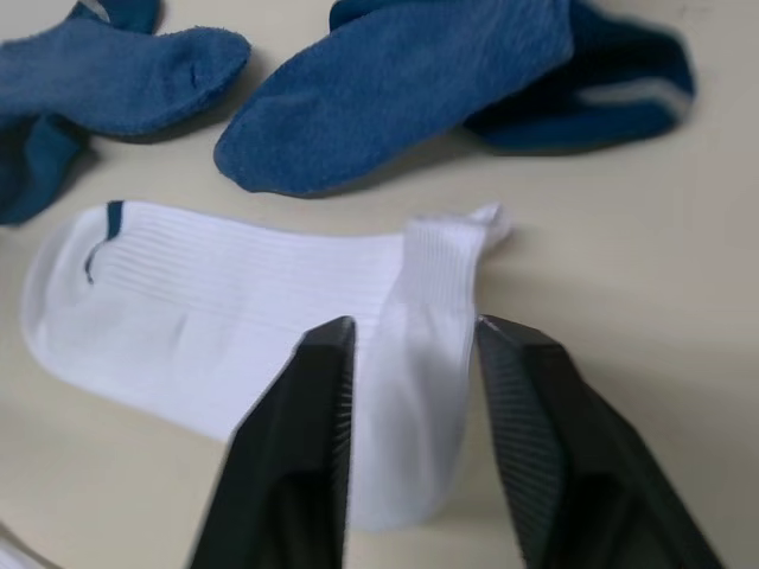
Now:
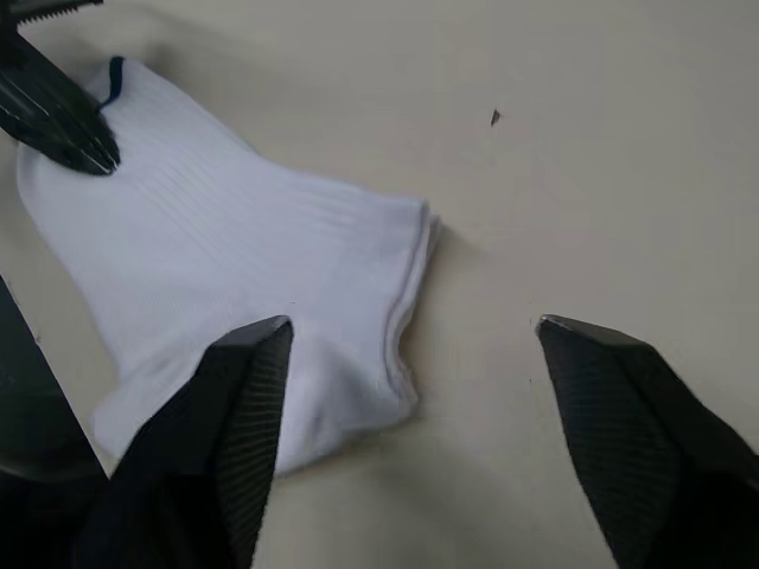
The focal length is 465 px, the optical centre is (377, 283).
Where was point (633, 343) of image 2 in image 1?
on the gripper
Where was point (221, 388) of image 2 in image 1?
on the gripper
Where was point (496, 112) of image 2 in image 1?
hidden
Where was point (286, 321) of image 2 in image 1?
on the gripper
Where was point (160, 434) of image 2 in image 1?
on the gripper
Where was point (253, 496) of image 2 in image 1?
on the gripper
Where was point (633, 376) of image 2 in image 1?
on the gripper
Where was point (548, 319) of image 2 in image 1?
on the gripper
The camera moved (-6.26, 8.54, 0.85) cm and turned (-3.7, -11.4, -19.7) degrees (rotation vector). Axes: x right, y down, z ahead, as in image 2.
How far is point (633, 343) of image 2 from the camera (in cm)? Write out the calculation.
In image 1: it moves with the camera, so can't triangulate
Estimated depth ≈ 7.7 cm
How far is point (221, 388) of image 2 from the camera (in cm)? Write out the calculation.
In image 1: it moves with the camera, so can't triangulate
Estimated depth ≈ 6.9 cm
